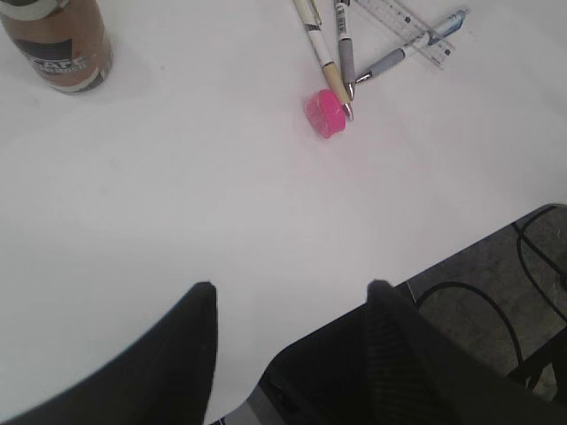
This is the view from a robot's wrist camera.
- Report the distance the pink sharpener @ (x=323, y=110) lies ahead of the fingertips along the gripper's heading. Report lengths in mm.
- 261mm
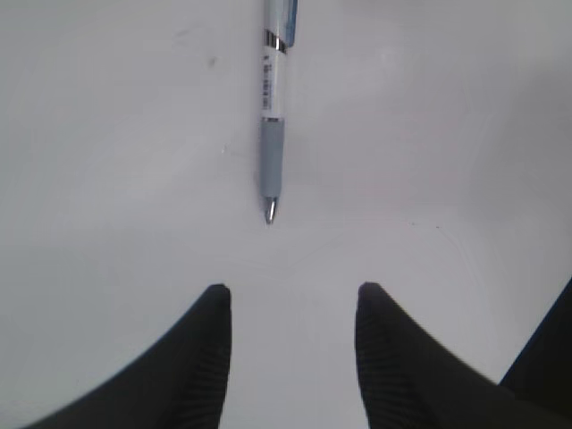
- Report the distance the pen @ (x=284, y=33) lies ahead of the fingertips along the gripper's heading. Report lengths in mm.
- 128mm
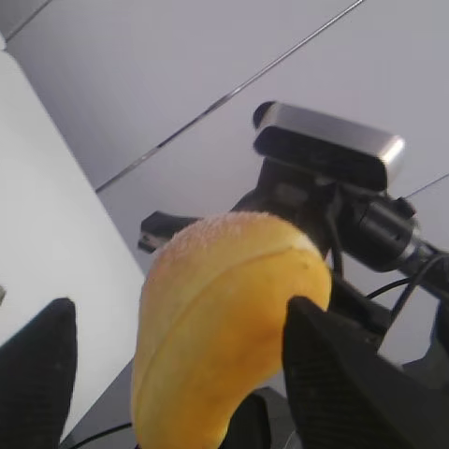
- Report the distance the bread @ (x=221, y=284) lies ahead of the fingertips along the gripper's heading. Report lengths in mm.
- 16mm
